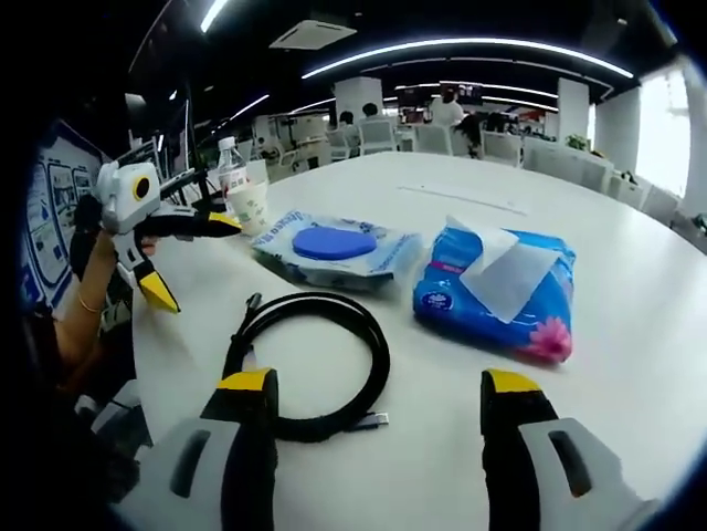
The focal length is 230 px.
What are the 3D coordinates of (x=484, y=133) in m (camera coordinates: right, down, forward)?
(1.127, -1.344, 1.846)

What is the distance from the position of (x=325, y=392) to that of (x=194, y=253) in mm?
365

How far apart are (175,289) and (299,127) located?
209.95 inches

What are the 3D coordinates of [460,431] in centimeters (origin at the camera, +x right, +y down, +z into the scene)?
(5.3, 9.7, 10.7)

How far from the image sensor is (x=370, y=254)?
0.254 meters

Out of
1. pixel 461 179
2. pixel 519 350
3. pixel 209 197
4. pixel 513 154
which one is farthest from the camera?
pixel 513 154

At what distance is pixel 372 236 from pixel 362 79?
4.944 metres

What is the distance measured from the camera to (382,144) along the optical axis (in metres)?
2.543

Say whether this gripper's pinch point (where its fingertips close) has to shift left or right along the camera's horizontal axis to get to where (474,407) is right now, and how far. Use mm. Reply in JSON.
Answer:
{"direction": "right", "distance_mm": 54}

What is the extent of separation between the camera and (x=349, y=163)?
0.843 m

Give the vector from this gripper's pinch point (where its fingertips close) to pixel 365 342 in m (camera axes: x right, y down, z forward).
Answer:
(-0.016, 0.001, 0.046)

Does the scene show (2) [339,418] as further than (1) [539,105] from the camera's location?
No

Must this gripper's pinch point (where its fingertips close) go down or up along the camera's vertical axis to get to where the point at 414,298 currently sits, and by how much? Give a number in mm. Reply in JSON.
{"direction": "up", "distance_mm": 33}

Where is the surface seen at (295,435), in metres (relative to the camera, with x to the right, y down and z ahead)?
(-0.044, 0.098, 0.107)

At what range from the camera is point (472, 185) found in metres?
0.502

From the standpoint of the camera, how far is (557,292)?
4.88 inches

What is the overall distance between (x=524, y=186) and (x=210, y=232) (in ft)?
2.274

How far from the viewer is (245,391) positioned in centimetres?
8.0

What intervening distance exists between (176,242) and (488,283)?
0.598 metres

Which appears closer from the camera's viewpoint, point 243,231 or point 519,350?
point 519,350

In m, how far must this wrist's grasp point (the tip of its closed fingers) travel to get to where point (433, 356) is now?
0.045

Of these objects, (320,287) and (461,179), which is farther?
(461,179)

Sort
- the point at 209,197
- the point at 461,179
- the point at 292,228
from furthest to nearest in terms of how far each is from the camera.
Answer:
the point at 209,197
the point at 461,179
the point at 292,228

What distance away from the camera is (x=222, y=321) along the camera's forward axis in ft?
0.650

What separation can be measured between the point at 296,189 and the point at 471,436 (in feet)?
2.051

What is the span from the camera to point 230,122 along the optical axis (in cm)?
372.6

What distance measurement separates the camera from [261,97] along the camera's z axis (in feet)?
12.111
